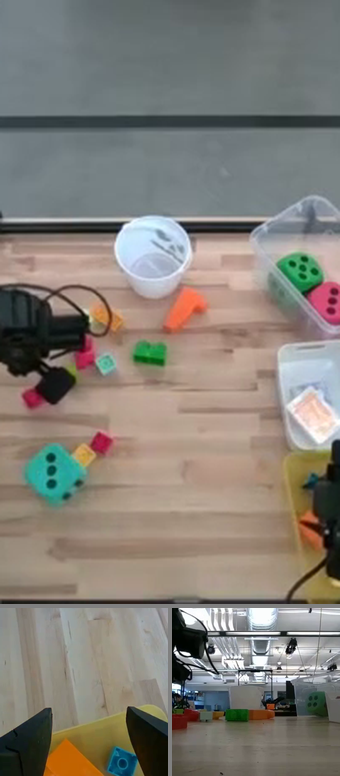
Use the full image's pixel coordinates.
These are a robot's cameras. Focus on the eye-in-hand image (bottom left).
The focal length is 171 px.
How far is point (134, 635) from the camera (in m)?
0.29
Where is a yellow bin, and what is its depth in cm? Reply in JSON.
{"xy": [83, 729], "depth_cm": 24.1}
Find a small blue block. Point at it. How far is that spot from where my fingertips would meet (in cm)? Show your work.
Where the fingertips would meet: at (93, 717), depth ≈ 10.9 cm
Small blue block: at (122, 762), depth ≈ 21.0 cm
Forward = object depth - fingertip depth = 21.0 - 10.9 = 10.1 cm
Right of the fingertips ≈ 4.6 cm
Down from the fingertips ≈ 7.3 cm
Distance = √(forward² + right² + down²) = √(10.1² + 4.6² + 7.3²) = 13.3 cm
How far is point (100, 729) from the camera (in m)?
0.24
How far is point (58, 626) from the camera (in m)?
0.29
